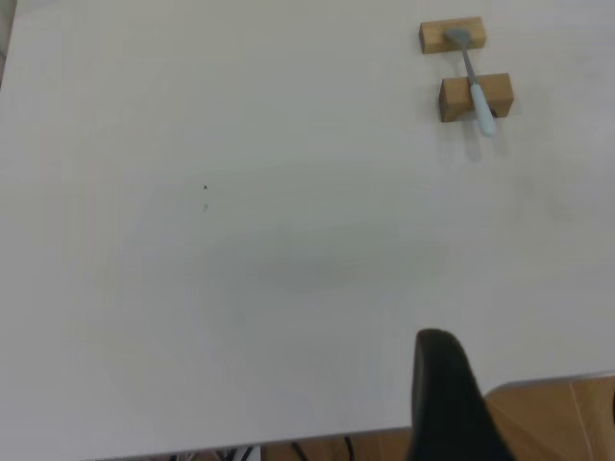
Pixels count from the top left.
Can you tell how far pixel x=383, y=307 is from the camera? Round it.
Roughly 19 in.
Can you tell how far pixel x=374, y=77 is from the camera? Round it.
Roughly 23 in.
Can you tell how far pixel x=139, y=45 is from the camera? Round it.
Roughly 25 in.
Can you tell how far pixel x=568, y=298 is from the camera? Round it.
Roughly 19 in.
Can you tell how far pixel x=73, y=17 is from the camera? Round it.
Roughly 26 in.
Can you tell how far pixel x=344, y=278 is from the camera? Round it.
Roughly 20 in.
